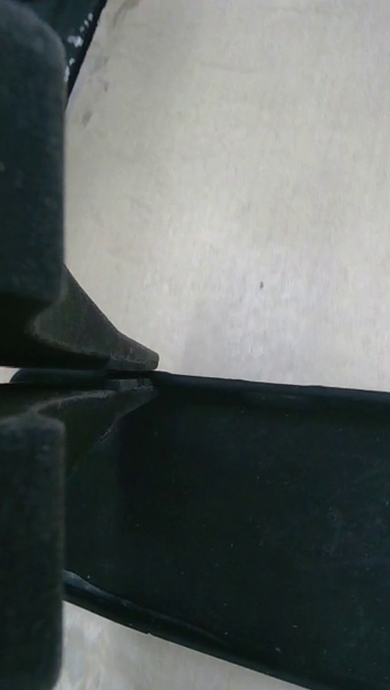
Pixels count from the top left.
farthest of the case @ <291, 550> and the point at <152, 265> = point at <152, 265>
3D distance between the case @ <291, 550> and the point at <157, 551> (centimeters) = 4.2
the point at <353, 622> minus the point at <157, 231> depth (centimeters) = -8.2
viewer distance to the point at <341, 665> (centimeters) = 11.8
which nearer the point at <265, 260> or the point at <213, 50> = point at <265, 260>
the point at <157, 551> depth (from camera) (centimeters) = 14.6
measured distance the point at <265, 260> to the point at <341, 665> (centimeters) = 12.7
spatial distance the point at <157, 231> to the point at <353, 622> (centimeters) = 15.6
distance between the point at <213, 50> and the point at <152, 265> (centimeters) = 10.9
